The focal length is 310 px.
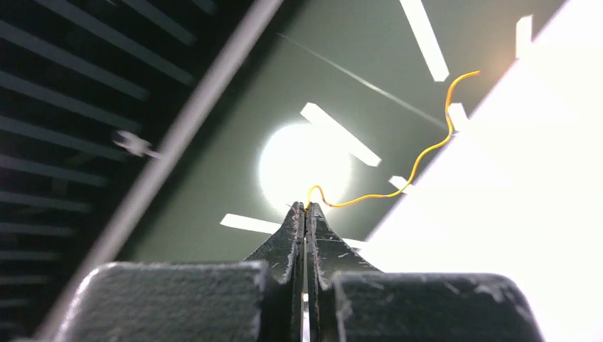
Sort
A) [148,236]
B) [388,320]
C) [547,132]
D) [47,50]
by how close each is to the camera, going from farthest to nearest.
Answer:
[148,236], [47,50], [547,132], [388,320]

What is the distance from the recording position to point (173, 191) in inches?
59.73

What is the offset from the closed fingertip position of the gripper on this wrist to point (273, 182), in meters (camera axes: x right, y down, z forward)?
(-0.125, 0.022, 1.015)

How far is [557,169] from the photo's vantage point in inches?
21.67

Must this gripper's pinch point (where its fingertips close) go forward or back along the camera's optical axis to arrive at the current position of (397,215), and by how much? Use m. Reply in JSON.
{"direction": "forward", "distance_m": 0.543}

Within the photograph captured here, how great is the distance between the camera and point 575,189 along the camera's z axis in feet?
1.74

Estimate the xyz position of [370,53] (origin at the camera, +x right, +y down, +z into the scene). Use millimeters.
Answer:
(219, -399, 1044)

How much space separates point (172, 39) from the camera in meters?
1.50

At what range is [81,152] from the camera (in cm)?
166.1

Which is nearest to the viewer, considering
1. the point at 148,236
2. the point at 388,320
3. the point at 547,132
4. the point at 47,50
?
the point at 388,320

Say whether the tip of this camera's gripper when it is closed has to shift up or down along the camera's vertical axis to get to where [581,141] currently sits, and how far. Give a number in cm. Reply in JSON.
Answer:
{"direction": "up", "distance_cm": 7.2}

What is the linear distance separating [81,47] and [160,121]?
46.1 centimetres

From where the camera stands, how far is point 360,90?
103.7 cm

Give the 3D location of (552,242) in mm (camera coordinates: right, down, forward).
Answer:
(429, 125, 530)

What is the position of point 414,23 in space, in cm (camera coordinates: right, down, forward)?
(35.1, -47.6, 98.8)

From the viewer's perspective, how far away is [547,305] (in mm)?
513

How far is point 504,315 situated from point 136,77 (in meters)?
1.80

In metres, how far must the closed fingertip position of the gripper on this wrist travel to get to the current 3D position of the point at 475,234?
0.57

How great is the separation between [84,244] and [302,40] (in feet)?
5.54

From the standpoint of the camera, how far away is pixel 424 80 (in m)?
0.91

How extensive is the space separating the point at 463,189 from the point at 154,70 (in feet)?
4.97

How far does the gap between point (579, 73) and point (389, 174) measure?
47.5cm

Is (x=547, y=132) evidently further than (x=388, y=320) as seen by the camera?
Yes

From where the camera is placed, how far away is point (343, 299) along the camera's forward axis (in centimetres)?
3.3

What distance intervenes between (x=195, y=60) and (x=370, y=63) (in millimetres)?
970

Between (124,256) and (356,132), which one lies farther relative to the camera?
(124,256)

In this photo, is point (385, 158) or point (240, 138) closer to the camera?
point (385, 158)
